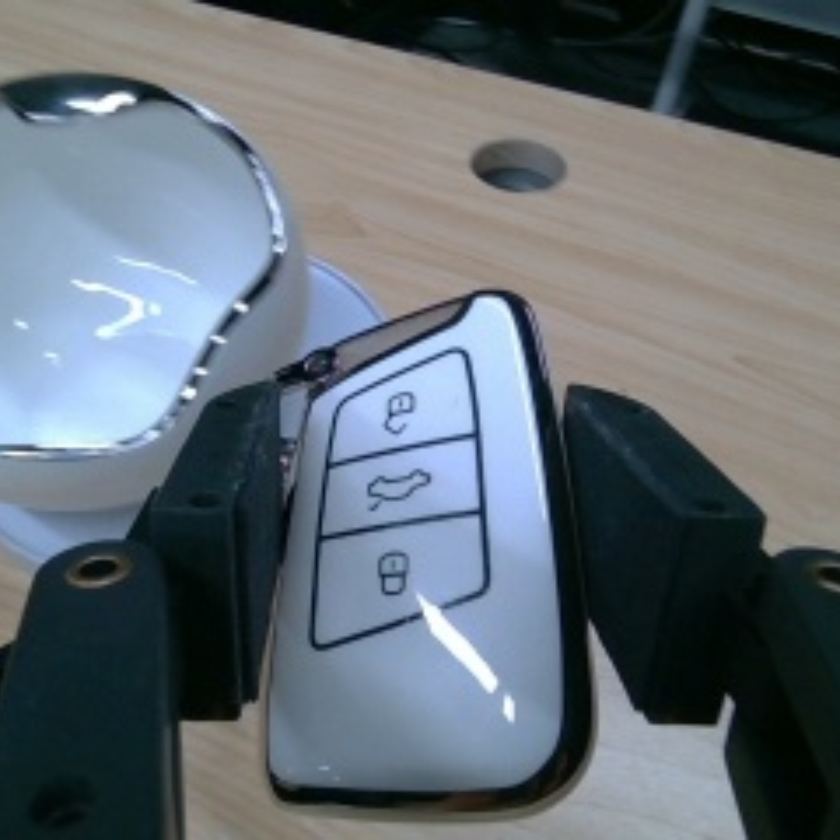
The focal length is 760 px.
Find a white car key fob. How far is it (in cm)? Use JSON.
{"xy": [428, 670], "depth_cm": 8.5}
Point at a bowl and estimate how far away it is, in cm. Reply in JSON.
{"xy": [64, 288], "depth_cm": 27.4}
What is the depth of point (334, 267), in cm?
32.3
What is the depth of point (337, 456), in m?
0.10
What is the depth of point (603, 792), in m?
0.21
